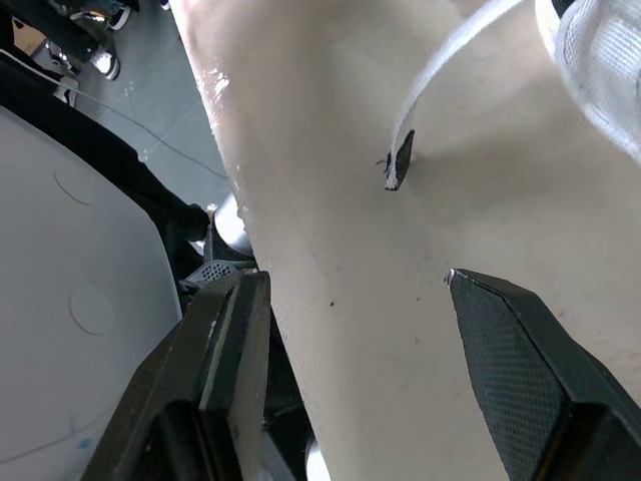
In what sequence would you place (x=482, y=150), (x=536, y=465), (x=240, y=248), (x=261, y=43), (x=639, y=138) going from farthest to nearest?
(x=240, y=248) > (x=261, y=43) > (x=482, y=150) > (x=639, y=138) > (x=536, y=465)

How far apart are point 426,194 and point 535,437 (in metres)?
0.104

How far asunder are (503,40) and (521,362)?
141 millimetres

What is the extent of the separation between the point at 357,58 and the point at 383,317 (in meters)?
0.129

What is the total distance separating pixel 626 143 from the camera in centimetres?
12.4

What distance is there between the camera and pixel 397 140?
16.7 cm

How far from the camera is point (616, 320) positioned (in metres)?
0.112

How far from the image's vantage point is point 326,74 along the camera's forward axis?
202 mm

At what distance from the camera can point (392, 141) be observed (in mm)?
169

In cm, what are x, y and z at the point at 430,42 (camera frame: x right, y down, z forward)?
(5.0, -9.1, 17.4)

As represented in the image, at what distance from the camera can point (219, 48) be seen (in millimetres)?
259

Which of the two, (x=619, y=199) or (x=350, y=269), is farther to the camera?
(x=350, y=269)

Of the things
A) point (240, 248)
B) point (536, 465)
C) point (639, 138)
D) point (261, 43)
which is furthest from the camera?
point (240, 248)

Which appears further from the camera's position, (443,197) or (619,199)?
(443,197)

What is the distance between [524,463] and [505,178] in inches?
3.99

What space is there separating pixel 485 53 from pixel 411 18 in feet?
0.149

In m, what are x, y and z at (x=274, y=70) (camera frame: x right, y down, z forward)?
(-0.026, -0.100, 0.225)

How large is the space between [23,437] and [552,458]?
15.7 centimetres

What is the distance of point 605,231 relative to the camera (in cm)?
12.1

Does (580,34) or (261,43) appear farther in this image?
(261,43)

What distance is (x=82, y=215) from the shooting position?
191 millimetres

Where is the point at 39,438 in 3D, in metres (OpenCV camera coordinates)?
(-0.097, 0.067, 0.135)

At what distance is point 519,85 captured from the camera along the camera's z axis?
0.487ft
